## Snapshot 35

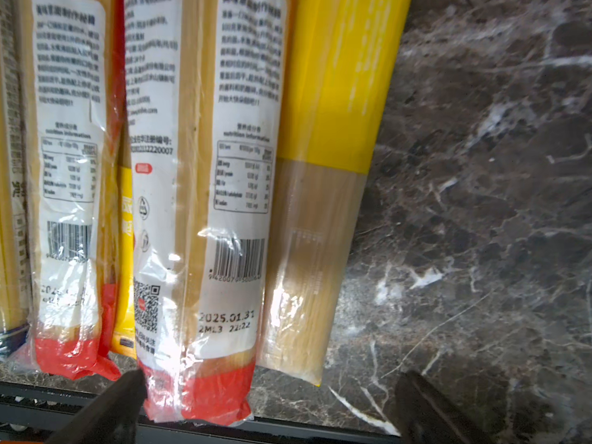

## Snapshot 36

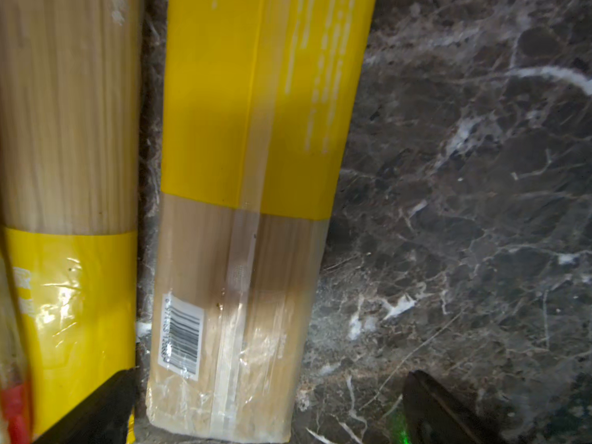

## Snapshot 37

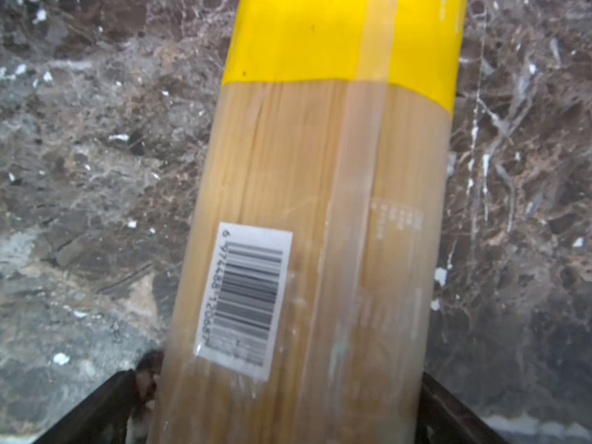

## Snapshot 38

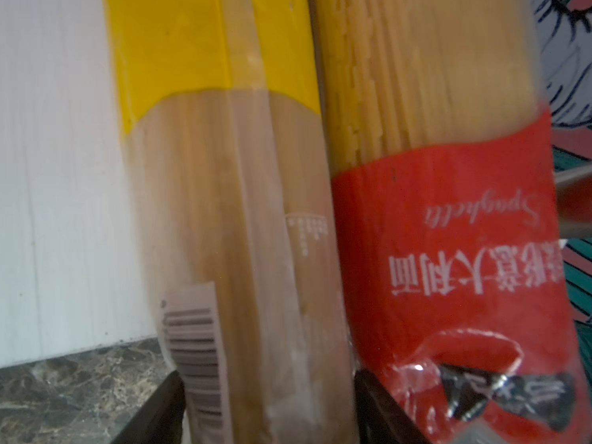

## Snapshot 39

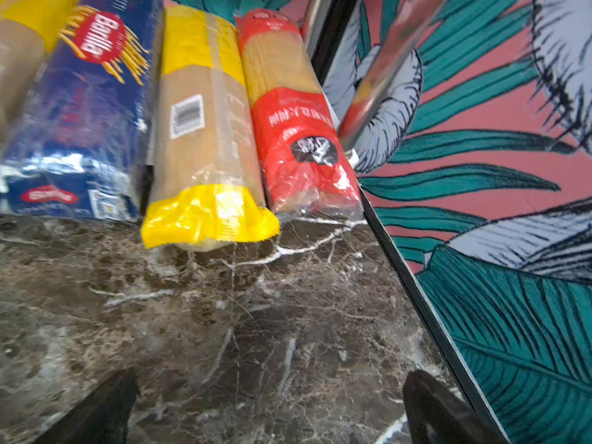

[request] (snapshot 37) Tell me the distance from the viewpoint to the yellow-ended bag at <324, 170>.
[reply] 3.2 in
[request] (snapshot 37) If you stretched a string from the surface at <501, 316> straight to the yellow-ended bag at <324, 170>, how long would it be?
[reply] 3.5 in
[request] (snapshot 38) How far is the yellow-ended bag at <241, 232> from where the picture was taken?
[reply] 2.8 in
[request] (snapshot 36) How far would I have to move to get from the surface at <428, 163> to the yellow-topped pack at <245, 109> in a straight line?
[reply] 3.9 in
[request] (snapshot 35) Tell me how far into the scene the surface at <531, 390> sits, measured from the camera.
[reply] 7.1 in
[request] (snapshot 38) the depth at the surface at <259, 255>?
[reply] 2.8 in
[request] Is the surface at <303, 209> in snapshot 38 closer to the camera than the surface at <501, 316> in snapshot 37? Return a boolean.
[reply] true
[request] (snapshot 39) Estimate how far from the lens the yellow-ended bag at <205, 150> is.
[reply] 6.5 in
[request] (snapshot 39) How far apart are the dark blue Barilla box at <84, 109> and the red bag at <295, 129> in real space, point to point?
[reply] 5.5 in
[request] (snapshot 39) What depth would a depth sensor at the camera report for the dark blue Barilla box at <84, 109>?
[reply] 5.8 in
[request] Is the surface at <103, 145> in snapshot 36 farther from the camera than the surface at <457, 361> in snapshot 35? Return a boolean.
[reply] false
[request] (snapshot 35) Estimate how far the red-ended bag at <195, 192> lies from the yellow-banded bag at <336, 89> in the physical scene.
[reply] 3.5 in
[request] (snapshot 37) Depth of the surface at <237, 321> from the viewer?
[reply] 3.0 in
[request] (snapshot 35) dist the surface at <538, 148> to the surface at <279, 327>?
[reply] 6.8 in
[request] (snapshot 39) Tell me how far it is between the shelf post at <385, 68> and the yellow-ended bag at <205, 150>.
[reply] 6.2 in
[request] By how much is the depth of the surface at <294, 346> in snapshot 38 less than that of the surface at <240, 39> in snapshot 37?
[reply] 1.0 in
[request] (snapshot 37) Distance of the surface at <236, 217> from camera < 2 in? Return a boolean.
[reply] false
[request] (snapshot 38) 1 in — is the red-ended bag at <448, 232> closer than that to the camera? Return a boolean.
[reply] false
